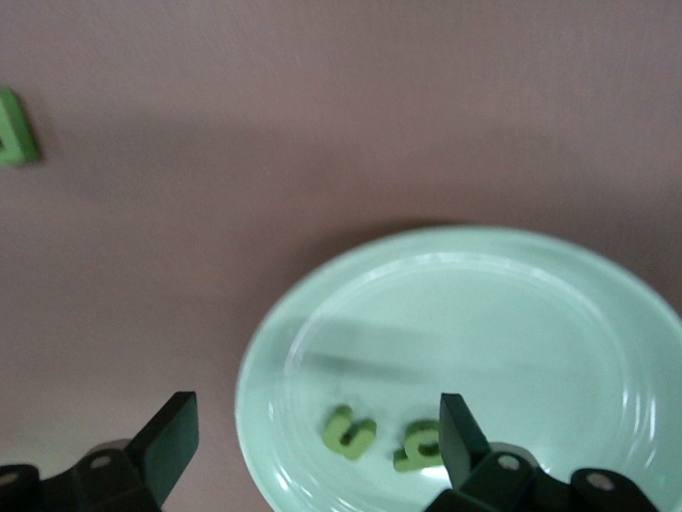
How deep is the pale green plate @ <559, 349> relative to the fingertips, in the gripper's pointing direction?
1.8 centimetres
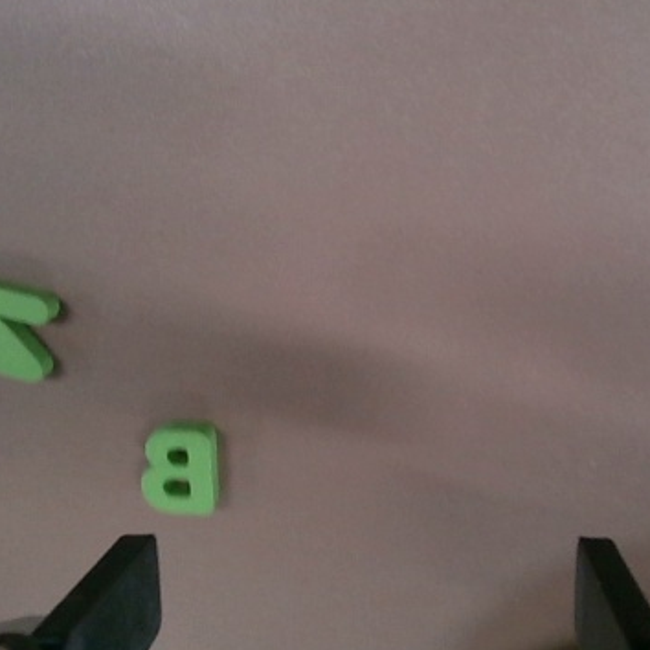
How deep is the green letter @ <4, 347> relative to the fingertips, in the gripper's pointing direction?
6.7 centimetres
